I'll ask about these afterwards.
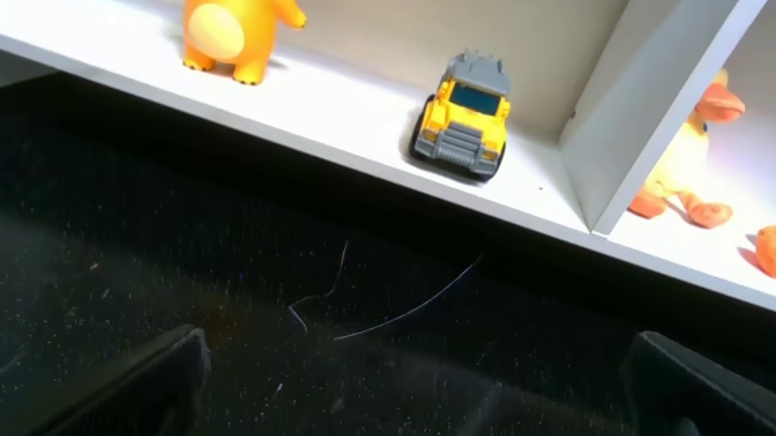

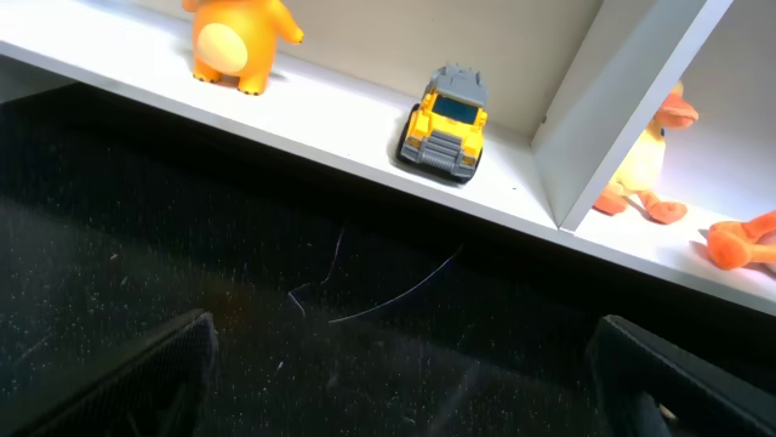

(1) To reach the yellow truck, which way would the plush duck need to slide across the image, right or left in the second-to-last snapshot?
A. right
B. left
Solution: B
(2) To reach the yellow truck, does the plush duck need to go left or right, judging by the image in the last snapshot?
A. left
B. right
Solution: A
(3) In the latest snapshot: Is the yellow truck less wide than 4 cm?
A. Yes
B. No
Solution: B
